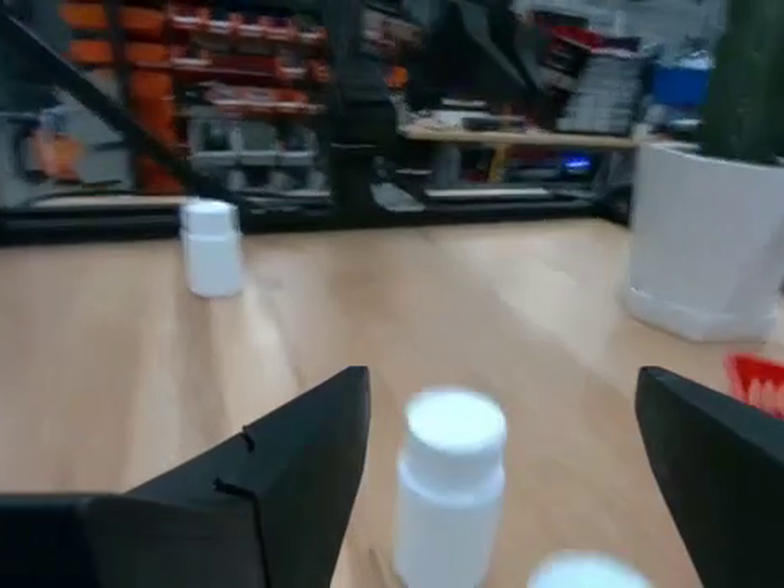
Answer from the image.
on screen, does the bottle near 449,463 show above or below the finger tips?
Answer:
below
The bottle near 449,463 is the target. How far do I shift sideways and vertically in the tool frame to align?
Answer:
1.1 cm left; 5.8 cm down
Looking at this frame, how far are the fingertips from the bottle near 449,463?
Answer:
7.7 cm
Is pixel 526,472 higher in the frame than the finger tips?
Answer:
no
